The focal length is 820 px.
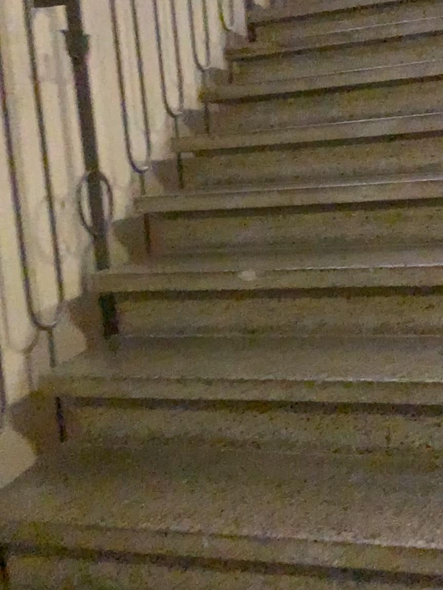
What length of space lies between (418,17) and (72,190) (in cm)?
153

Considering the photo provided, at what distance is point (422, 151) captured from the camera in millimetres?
2223

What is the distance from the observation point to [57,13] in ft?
7.04

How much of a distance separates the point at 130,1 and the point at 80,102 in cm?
47

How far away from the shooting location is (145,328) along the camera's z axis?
2.01 meters

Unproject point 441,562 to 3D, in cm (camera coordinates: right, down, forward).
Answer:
(34, 41, 127)

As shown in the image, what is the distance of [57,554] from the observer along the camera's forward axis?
153 centimetres

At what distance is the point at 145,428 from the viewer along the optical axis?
1781 mm

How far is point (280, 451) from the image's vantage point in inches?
64.6

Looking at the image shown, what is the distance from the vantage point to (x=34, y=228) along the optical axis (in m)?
2.04

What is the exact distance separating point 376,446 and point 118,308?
0.78 meters

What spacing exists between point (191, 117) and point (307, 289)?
3.56 ft

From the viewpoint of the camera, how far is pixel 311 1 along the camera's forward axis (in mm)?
3372

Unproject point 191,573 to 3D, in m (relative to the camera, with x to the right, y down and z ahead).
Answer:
(-0.05, 0.49, 1.45)

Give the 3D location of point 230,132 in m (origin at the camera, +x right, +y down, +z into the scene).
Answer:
(0.03, -0.53, 2.66)

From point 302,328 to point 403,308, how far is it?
230 mm

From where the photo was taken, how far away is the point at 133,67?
2541 millimetres

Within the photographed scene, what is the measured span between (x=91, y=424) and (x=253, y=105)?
4.67 ft
